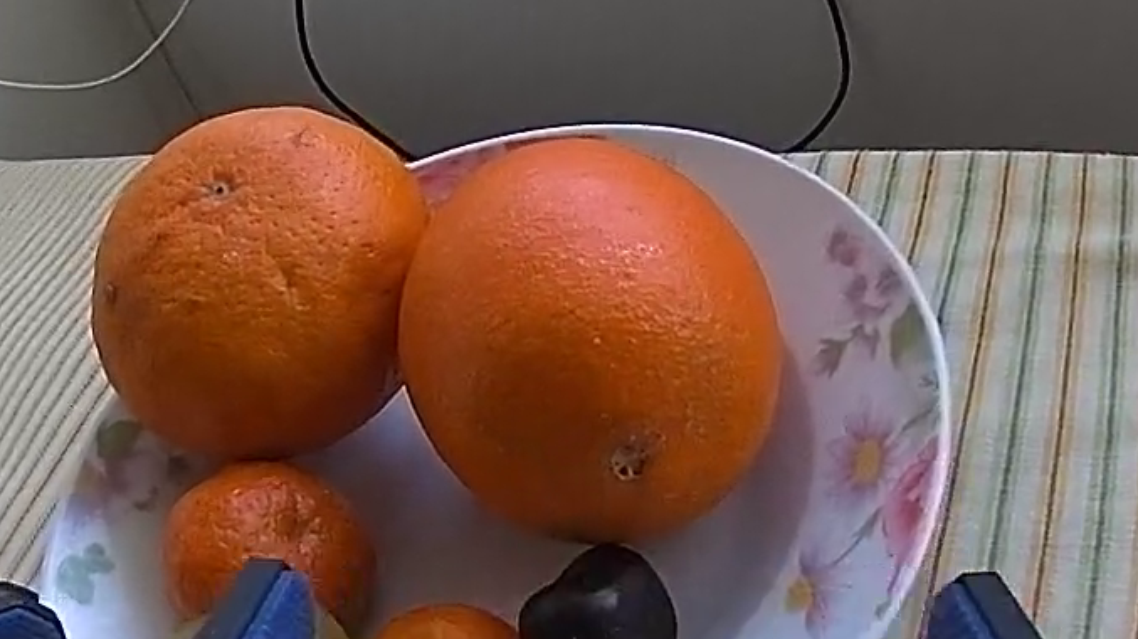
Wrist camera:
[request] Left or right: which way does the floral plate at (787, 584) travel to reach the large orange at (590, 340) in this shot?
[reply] left
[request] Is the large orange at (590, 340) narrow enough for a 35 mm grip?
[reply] no
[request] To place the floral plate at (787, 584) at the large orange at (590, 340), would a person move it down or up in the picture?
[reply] up
